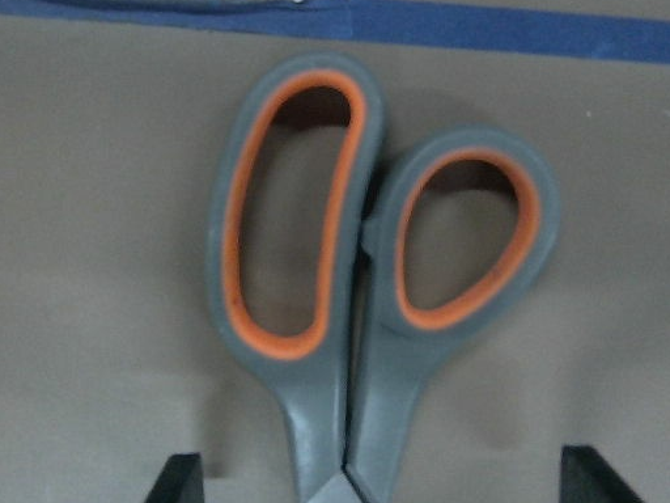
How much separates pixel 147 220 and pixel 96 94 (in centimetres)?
3.1

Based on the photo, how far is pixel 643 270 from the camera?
15.2 centimetres

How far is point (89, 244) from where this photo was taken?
0.468 ft

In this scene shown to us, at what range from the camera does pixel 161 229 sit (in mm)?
143

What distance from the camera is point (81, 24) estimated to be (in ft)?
0.444

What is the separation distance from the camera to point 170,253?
144 mm

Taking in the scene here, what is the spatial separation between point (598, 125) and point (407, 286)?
0.060 meters

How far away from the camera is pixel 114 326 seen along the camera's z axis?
14.6cm

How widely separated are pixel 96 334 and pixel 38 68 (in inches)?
2.48

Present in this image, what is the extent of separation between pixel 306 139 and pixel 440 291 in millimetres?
49

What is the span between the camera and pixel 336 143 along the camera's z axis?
0.470 ft

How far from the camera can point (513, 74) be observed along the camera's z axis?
0.143 m

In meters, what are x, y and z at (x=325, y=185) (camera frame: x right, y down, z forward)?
(-0.002, -0.016, 0.144)

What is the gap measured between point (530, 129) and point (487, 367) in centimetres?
6.0

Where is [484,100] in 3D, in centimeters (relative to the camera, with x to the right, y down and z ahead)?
(3.5, -3.6, 14.4)

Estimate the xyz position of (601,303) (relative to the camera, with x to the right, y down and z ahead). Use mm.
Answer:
(67, 13, 153)

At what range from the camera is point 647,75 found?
0.475 ft
